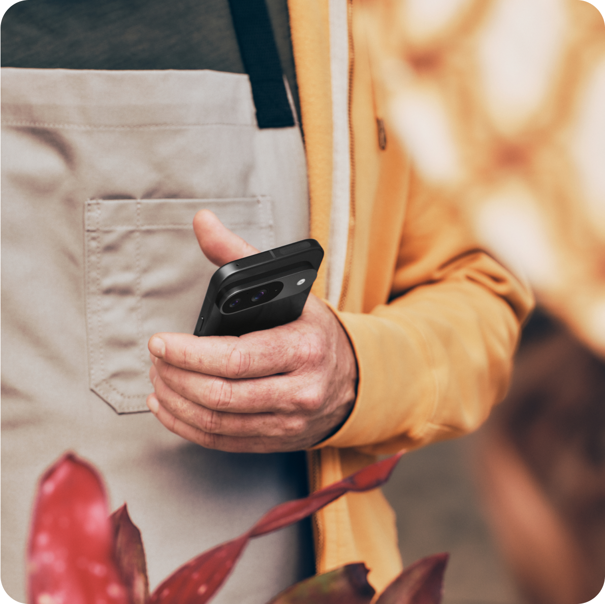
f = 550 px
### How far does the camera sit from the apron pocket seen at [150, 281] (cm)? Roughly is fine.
44 cm

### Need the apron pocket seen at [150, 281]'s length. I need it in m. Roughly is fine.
0.17 m

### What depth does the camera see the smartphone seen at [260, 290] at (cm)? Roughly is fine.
32 cm

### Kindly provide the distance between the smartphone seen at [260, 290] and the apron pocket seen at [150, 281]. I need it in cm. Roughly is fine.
16 cm

